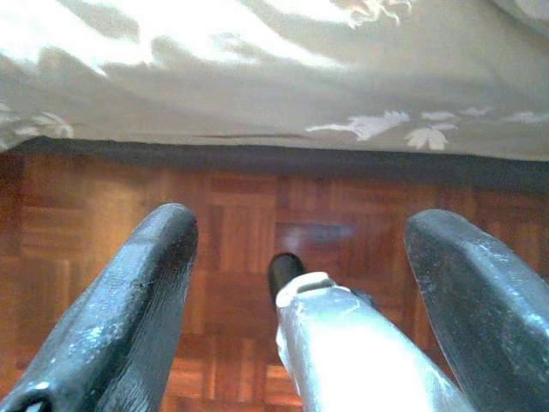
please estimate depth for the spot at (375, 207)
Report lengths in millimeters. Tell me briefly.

679 mm from the camera.

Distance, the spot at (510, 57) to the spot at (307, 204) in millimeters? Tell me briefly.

Roughly 444 mm in a straight line.

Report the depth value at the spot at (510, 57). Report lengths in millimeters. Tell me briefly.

Approximately 263 mm.

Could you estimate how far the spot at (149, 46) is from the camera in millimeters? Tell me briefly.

Estimated at 260 mm.

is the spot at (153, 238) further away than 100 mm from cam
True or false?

False

